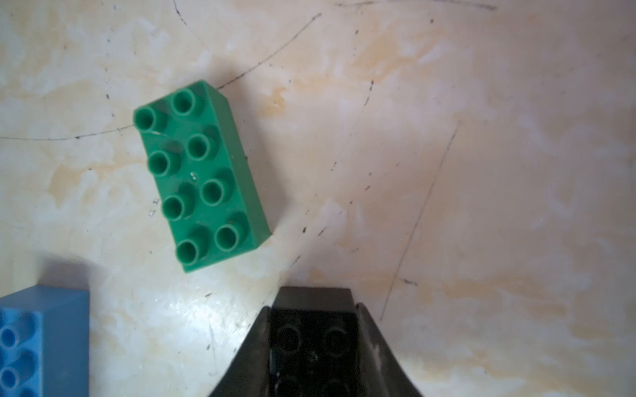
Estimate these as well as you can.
Would the point at column 569, row 266 be more than 0.07 meters from the camera in this shot? Write 1 for yes and 0 for no. 1
The point at column 157, row 214 is it farther from camera than the point at column 230, row 157? Write 1 for yes and 0 for no. 1
Please tell me the depth of the point at column 325, row 341 as seen from the camera. 0.076 meters.
What's the depth to the point at column 487, row 201? 0.093 meters.
